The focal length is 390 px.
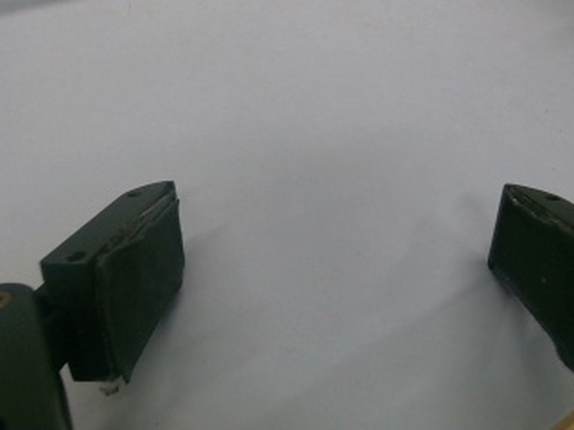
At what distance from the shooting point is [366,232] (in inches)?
4.30

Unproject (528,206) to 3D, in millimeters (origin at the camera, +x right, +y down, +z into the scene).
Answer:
(49, -2, 75)

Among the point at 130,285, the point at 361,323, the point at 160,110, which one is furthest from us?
the point at 160,110

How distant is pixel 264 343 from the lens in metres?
0.093

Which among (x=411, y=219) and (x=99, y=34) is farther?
(x=99, y=34)

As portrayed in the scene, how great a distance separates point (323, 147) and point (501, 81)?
0.257 feet

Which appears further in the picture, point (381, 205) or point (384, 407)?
point (381, 205)

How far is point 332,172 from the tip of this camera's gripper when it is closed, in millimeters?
17

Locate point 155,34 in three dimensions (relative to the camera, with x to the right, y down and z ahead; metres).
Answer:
(-0.055, -0.075, 0.165)

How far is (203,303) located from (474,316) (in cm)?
6.8

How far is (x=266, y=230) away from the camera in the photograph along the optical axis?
111 millimetres

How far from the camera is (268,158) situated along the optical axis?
0.411ft

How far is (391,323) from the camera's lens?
95 mm

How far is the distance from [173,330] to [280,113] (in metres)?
0.080

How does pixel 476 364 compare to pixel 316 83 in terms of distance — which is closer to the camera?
pixel 476 364

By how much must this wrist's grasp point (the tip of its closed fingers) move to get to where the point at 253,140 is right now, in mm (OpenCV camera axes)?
(-23, -20, 23)

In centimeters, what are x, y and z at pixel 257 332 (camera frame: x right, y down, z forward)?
(-0.7, 2.8, 9.5)

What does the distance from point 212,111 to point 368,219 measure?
6.7 cm

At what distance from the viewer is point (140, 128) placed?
0.442 feet

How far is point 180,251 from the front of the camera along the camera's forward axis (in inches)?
4.07

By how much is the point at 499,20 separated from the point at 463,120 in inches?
2.87

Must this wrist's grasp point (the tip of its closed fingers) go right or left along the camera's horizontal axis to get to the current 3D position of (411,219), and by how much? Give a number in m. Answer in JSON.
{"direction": "right", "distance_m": 0.024}

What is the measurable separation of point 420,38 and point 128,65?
4.68 inches

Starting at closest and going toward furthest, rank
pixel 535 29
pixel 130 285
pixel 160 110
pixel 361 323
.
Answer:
pixel 130 285 → pixel 361 323 → pixel 160 110 → pixel 535 29

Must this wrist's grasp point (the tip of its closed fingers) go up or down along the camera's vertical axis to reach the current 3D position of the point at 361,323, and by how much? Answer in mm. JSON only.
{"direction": "down", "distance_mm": 31}

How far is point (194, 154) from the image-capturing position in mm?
127

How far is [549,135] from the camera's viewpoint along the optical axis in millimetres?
128
